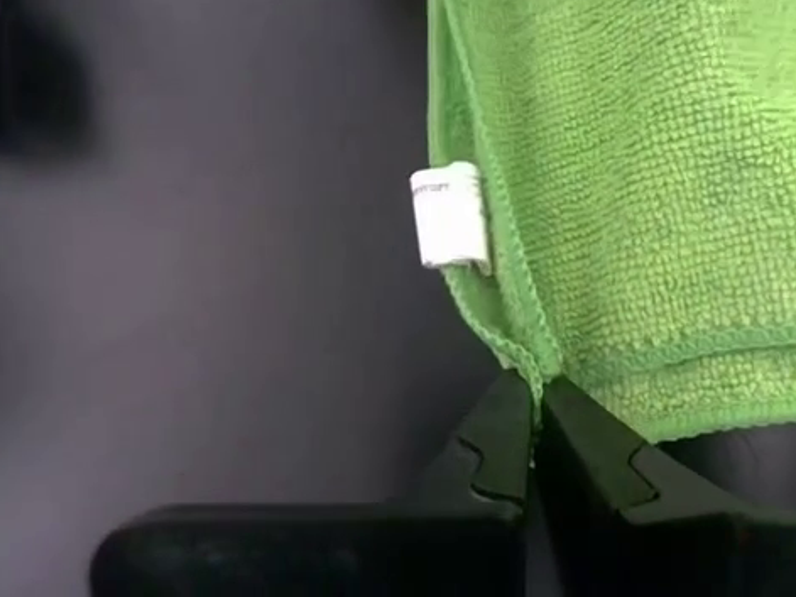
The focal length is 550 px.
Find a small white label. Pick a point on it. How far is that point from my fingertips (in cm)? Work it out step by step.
Where the fingertips would meet: at (535, 389), depth ≈ 10.9 cm
Small white label: at (450, 213), depth ≈ 12.0 cm
Ahead = object depth − fingertip depth = 12.0 − 10.9 = 1.1 cm
Right of the fingertips ≈ -1.7 cm
Down from the fingertips ≈ -3.6 cm
Straight-line distance = √(ahead² + right² + down²) = √(1.1² + (-1.7)² + (-3.6)²) = 4.1 cm
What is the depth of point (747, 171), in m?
0.11
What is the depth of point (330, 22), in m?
0.15
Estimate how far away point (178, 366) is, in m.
0.15
